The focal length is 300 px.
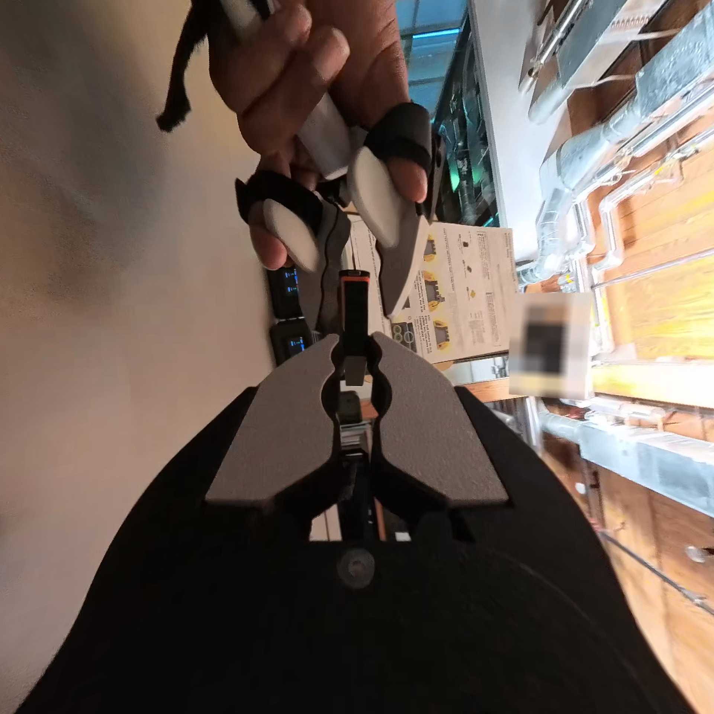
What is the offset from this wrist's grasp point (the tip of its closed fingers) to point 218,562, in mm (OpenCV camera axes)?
(-23, 43, -94)

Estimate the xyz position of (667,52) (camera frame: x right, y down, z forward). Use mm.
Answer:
(1809, -1772, 1746)

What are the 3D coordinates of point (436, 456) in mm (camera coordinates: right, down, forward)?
(19, 24, 73)

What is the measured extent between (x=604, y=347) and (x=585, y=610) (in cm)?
340.7

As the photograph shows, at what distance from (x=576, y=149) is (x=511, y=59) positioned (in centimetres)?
132.6

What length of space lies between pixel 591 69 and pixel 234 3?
353.5 centimetres

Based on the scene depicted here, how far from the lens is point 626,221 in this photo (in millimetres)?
2761

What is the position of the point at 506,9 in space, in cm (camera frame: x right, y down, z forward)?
(145.7, -338.7, 292.3)

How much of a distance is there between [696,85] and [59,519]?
2.974 metres

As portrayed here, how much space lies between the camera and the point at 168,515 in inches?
2.39

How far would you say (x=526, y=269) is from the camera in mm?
2947

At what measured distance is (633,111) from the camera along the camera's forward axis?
2003 mm

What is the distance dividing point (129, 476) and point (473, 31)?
4.586 meters

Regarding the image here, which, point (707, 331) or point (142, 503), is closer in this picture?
point (142, 503)

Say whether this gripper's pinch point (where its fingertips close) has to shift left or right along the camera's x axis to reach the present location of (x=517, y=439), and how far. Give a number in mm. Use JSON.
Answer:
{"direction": "right", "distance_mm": 41}

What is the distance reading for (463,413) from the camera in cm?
8.5

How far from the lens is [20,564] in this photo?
0.080 metres

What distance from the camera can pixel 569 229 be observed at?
2758 millimetres

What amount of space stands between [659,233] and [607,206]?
503 mm

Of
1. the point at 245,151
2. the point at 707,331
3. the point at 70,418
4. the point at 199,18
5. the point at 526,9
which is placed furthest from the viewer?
the point at 526,9

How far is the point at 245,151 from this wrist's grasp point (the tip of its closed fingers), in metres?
0.346

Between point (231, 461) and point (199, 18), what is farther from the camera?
point (199, 18)

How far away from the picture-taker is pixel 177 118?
17.6cm

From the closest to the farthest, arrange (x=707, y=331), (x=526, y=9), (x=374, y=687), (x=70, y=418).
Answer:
(x=374, y=687), (x=70, y=418), (x=707, y=331), (x=526, y=9)

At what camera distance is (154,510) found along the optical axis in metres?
0.062

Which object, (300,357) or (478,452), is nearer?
(478,452)

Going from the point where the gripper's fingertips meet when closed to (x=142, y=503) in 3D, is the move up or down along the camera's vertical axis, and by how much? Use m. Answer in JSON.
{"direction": "down", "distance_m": 0.039}
